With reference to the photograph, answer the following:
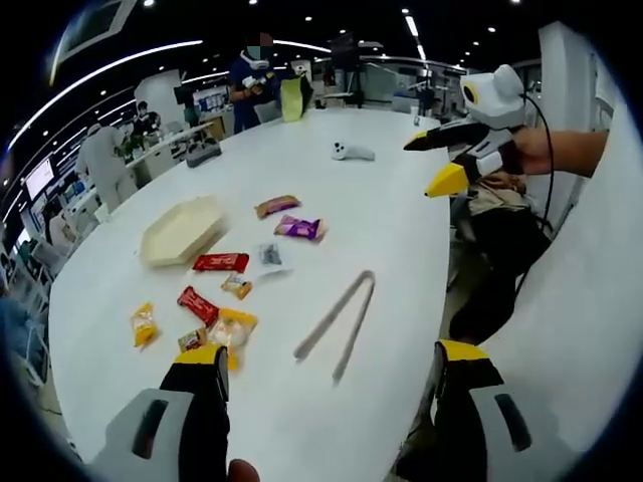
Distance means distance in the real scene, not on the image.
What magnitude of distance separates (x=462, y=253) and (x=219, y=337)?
1.23 m

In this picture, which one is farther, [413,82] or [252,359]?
[413,82]

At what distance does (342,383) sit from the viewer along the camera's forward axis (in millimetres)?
182

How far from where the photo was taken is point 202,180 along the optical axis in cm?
59.9

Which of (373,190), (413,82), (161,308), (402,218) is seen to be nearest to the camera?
(161,308)

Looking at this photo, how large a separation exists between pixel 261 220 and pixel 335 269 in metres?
0.19

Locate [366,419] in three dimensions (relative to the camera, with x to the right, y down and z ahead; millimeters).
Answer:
(37, 164, 151)

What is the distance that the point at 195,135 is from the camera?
308.9 centimetres

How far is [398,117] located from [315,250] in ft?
4.53

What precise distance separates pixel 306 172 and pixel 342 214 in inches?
8.81

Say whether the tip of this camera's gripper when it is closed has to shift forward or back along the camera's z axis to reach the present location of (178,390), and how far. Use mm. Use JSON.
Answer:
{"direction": "back", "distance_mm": 70}

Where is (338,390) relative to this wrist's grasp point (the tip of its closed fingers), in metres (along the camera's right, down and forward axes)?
(0.014, 0.092, 0.052)

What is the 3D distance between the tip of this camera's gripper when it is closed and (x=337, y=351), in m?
0.10

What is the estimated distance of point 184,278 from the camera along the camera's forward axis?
292 mm

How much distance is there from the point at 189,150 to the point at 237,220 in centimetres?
63.3

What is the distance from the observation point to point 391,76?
4044 mm

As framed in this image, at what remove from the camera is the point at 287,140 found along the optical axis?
0.83 meters

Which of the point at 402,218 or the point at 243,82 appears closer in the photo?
the point at 402,218

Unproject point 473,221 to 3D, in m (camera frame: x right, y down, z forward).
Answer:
(0.689, -0.120, 0.821)

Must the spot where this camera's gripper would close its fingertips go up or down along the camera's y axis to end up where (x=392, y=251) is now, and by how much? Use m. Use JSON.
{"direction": "up", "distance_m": 0.044}

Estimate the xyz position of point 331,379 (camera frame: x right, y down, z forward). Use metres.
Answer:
(0.004, 0.133, 0.185)

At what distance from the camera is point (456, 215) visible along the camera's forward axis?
89.2cm

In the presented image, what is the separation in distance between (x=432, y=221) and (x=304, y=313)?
0.922 ft

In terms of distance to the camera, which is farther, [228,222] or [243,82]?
[243,82]

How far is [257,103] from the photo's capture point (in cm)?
125.4

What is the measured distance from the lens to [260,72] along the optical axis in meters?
1.08

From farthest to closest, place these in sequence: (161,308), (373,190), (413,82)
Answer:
(413,82), (373,190), (161,308)
